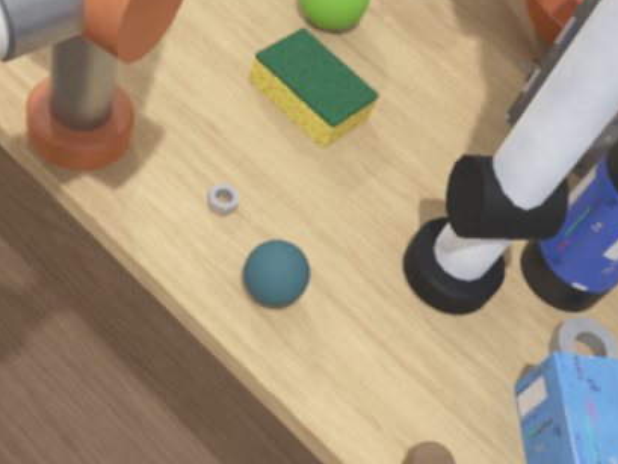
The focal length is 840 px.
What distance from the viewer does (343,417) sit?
682 millimetres

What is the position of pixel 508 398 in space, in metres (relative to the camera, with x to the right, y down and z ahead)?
(0.175, 0.146, 0.733)

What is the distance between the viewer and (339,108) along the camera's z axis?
821 millimetres

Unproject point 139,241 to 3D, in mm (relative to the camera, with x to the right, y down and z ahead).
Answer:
(-147, 8, 725)

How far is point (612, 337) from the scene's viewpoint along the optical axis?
77.6 cm

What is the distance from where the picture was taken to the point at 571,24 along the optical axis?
81.7cm

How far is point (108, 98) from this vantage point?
71.6 cm

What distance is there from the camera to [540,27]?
0.986m

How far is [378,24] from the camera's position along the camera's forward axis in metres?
0.965

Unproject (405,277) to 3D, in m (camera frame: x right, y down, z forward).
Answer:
(0.089, 0.042, 0.771)

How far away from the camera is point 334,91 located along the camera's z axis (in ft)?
2.731

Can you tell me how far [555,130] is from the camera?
0.594 metres
